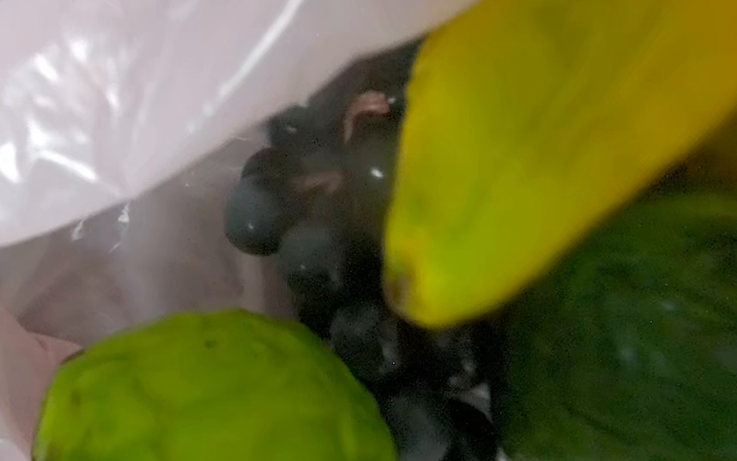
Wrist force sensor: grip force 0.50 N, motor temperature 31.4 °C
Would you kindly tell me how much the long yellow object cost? I'm sorry, but I can't tell its price from the photo.
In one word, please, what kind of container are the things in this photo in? Bag
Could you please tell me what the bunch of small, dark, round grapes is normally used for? Eating or making juice
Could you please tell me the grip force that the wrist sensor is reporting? The reported grip force is 0.50 N.
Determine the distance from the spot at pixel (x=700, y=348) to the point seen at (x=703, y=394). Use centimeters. Roughly 0.6 centimetres.
